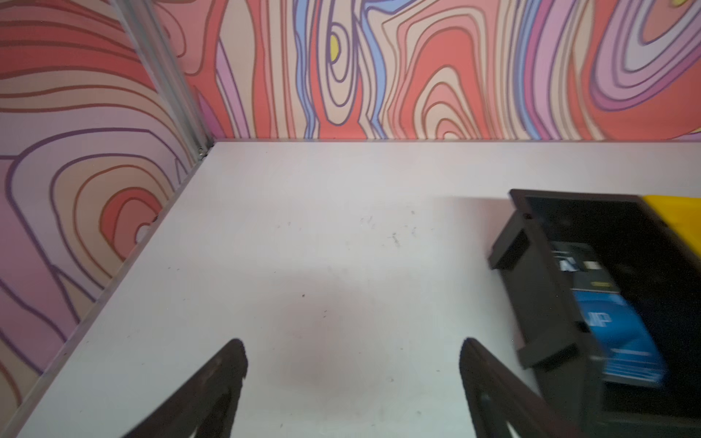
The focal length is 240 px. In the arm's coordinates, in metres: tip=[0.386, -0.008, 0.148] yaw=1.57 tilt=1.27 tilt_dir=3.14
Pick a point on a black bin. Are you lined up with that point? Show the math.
Black bin: at (536, 288)
Spot straight below the gripper: (349, 421)
Offset right in the image ≈ 0.155 m
Offset up in the image ≈ 0.073 m
Image right, in the arm's axes = (cos(yaw), sin(yaw)) = (cos(1.57), sin(1.57)) = (0.001, 1.000)
Image up, in the arm's axes = (-sin(yaw), cos(yaw)) = (-1.000, 0.001)
Move = offset right * image right + offset up * image up = 0.155 * (0.001, 1.000) + 0.073 * (-1.000, 0.001) = (-0.073, 0.155) m
Target = tip + move = (0.386, -0.008) + (-0.073, 0.155) = (0.313, 0.147) m
Distance to move = sqrt((-0.073)^2 + 0.155^2) = 0.171 m
Lined up (within 0.02 m)? 0.171 >= 0.02, so no
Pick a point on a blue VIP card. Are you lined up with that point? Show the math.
Blue VIP card: at (636, 365)
Spot straight below the gripper: (349, 421)
Offset right in the image ≈ 0.228 m
Offset up in the image ≈ 0.027 m
Image right, in the arm's axes = (cos(yaw), sin(yaw)) = (cos(1.57), sin(1.57)) = (0.001, 1.000)
Image up, in the arm's axes = (-sin(yaw), cos(yaw)) = (-1.000, 0.001)
Move = offset right * image right + offset up * image up = 0.228 * (0.001, 1.000) + 0.027 * (-1.000, 0.001) = (-0.027, 0.228) m
Target = tip + move = (0.386, -0.008) + (-0.027, 0.228) = (0.359, 0.220) m
Distance to move = sqrt((-0.027)^2 + 0.228^2) = 0.230 m
Lined up (within 0.02 m)? 0.230 >= 0.02, so no
